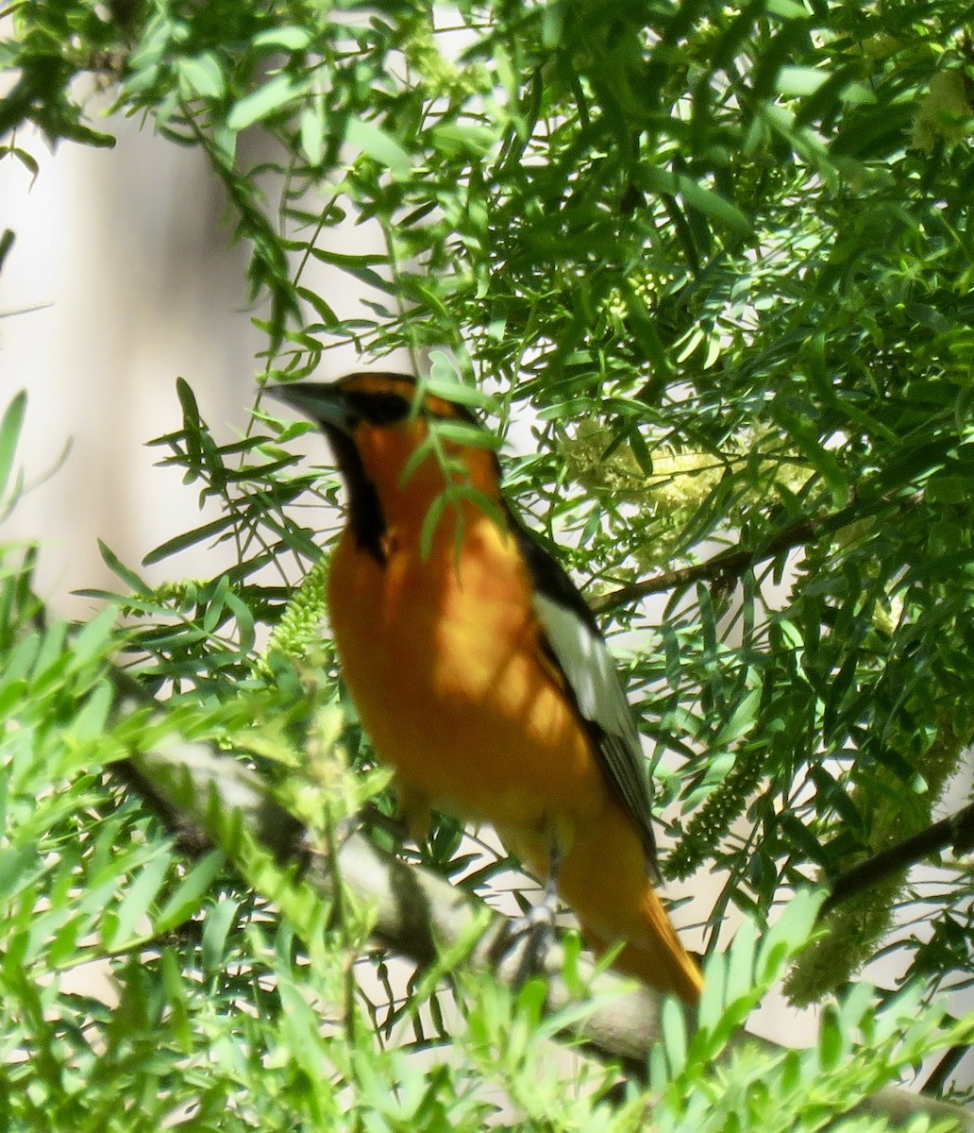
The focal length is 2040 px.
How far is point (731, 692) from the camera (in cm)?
40.4
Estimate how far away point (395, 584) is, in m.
0.450
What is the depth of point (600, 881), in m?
0.531
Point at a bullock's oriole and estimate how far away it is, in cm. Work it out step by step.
Pixel: (485, 668)
Opposite edges: (330, 383), (689, 999)
Apparent size = √((689 − 330)² + (999 − 383)²) = 713 px
Physical size ≈ 16.3 cm
Distance = focal length × physical size ÷ apparent size = 2040 × 16.3 ÷ 713 = 46.6 cm
